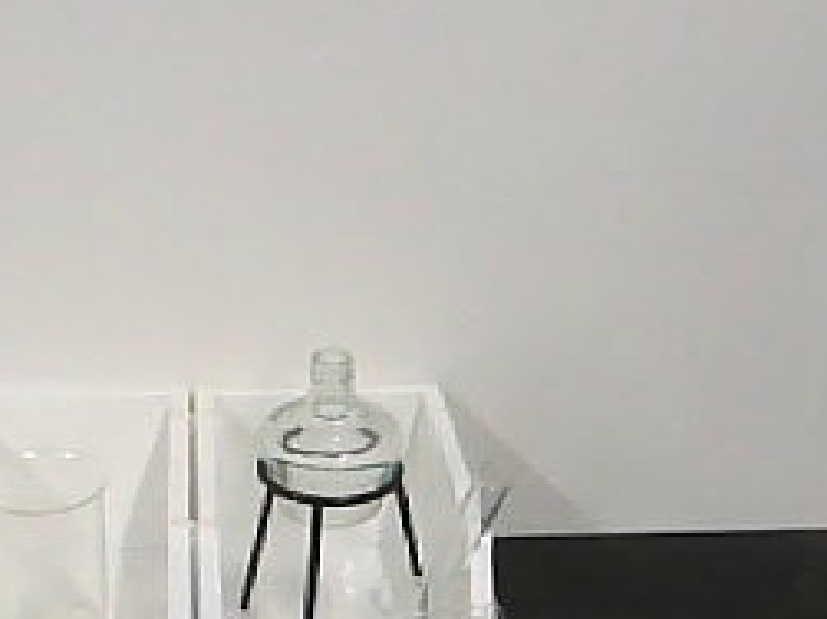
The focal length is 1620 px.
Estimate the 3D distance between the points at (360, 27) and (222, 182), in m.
0.121
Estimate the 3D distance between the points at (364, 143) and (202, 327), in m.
0.150
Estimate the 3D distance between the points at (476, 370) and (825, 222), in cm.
23.2
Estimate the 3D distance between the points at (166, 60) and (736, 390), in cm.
41.3
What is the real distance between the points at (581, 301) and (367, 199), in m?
0.148
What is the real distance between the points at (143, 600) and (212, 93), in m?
0.308
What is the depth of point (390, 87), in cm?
94.4
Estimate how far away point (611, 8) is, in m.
0.934
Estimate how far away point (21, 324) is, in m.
0.991
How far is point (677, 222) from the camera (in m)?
0.984
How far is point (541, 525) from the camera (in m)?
1.062
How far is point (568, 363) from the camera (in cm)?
101.7
